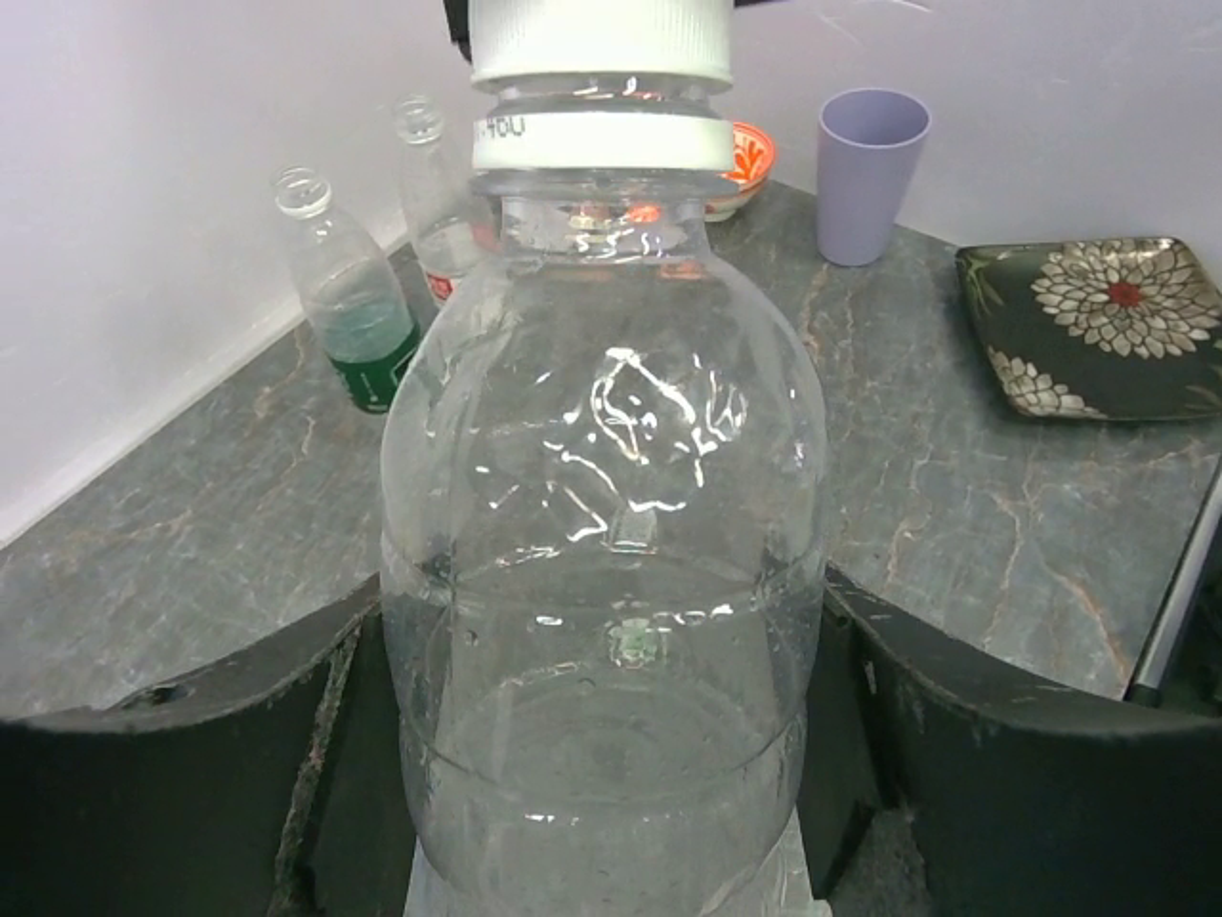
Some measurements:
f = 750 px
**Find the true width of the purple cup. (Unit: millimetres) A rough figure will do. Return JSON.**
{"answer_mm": 77}

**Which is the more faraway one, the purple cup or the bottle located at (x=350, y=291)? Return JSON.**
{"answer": "purple cup"}

